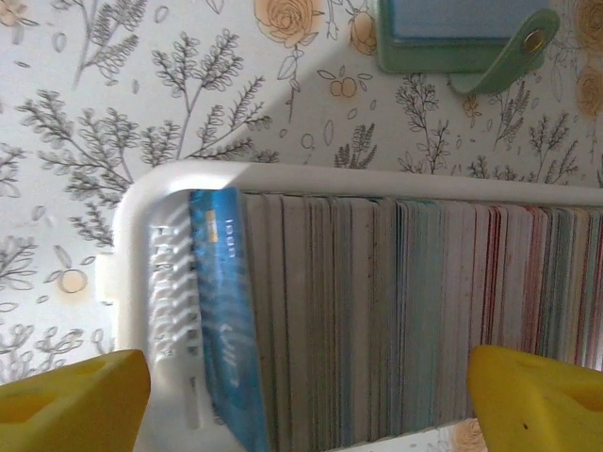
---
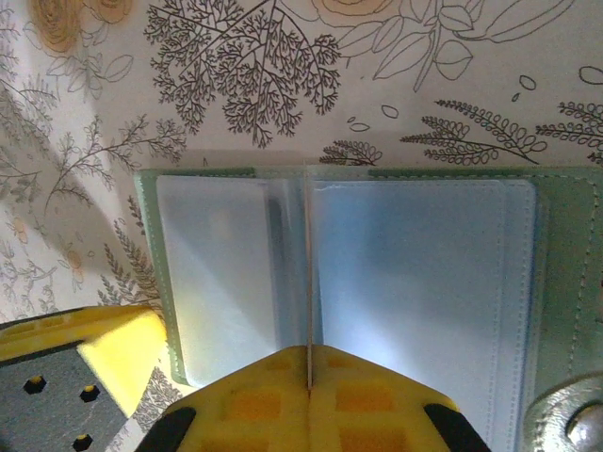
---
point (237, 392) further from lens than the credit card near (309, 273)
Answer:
no
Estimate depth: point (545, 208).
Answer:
8.9cm
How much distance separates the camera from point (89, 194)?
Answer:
18.9cm
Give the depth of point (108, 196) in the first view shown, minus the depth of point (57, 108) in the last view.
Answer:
-4.4cm
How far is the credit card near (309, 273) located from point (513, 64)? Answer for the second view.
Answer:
8.0cm
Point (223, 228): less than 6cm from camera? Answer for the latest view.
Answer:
no
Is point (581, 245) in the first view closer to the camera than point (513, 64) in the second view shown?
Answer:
no
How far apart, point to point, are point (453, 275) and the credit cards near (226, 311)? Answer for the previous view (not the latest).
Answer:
8.0cm
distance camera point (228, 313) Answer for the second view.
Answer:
14.2cm
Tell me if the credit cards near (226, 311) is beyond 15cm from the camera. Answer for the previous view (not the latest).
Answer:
no
